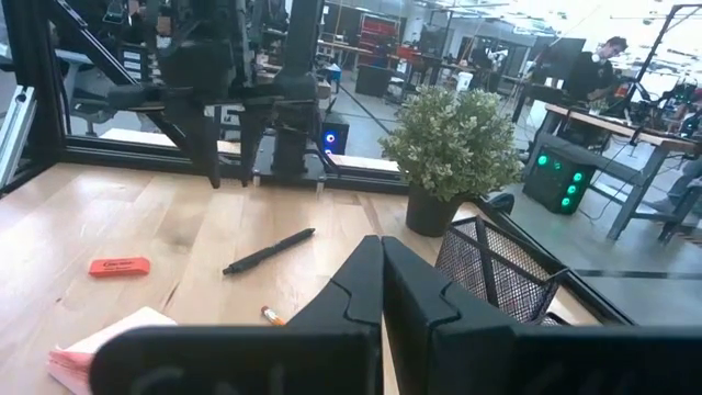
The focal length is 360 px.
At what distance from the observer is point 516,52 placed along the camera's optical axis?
394.8cm

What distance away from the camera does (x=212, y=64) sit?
0.267 m

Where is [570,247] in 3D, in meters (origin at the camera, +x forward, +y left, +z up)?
(2.623, -1.644, -0.388)

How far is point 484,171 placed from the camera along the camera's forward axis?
1.453 ft

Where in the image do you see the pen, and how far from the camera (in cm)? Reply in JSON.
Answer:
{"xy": [269, 252], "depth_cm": 41.9}

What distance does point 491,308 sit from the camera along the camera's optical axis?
2.50 inches

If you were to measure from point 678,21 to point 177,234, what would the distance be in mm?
4422

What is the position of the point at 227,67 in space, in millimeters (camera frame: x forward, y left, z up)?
(274, 95, 99)

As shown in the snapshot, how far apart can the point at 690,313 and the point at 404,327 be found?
2935 mm

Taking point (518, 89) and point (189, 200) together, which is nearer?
point (189, 200)

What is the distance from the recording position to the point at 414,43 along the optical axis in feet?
13.672

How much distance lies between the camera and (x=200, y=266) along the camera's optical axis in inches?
14.97

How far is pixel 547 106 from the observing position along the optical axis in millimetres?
3593

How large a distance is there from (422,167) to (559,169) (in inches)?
128.18

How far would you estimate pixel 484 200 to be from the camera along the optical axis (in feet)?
2.181

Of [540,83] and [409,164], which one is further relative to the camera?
[540,83]

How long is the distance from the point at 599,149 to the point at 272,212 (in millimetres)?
3803

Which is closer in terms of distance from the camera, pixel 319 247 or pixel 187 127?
pixel 187 127
